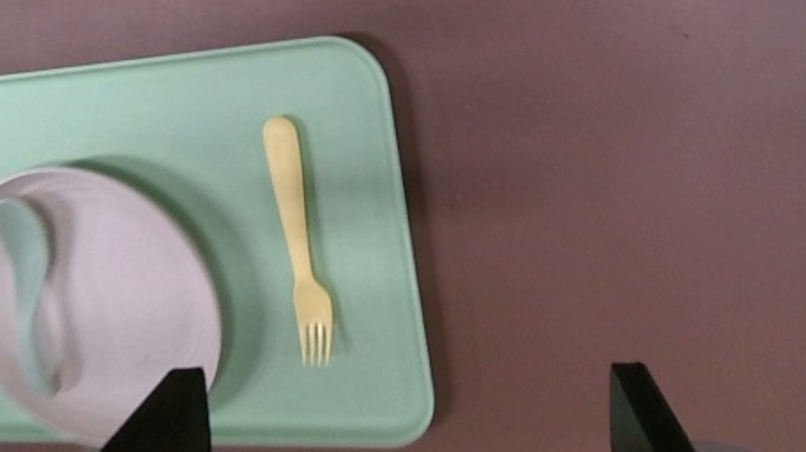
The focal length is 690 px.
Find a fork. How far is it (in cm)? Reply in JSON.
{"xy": [280, 133], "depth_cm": 41.4}
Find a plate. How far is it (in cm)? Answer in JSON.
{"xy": [126, 308], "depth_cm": 46.2}
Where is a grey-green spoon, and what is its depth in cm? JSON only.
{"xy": [23, 233], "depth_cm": 44.6}
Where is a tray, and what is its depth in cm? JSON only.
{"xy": [170, 124], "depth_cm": 43.0}
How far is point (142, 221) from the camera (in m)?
0.45
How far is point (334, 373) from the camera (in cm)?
44.6
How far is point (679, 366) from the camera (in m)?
0.40
